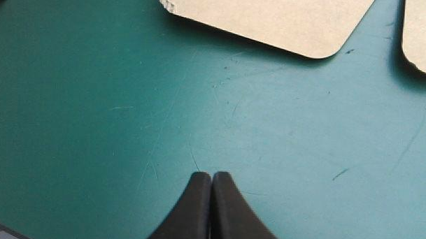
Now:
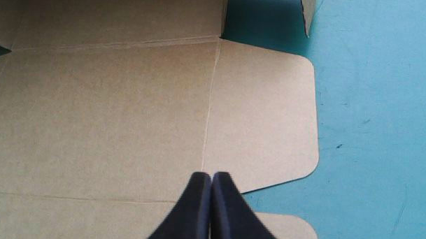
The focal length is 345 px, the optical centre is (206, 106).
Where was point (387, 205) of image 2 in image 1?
[398, 129]
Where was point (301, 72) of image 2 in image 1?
out of view
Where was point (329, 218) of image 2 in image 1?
[322, 138]
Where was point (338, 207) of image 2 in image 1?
[335, 125]
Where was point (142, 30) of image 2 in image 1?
out of view
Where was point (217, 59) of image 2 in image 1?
out of view
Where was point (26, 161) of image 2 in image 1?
out of view
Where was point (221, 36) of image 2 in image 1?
out of view
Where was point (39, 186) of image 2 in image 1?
out of view
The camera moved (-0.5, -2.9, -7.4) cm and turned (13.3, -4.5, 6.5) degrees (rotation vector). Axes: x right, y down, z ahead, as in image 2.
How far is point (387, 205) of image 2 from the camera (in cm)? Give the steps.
Match in image 1: (398, 129)
Lens distortion: small
Corrected for the turn = (398, 129) rotated by (-13.3, 4.5, -6.5) degrees = (450, 189)
Parallax in x = 450 - 387 = 63 px
Pixels from centre = 450 - 206 = 244 px
Depth = (focal length × move right - pixels from centre × move ahead) / parallax = (345 × (-0.5) - 244 × (-7.4)) / 63 = (-172.5 - (-1805.6)) / 63 = 1633.1 / 63 = 25.9 cm
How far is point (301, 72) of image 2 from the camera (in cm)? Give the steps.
Match in image 1: out of view, so can't triangulate
Depth ≈ 33.6 cm
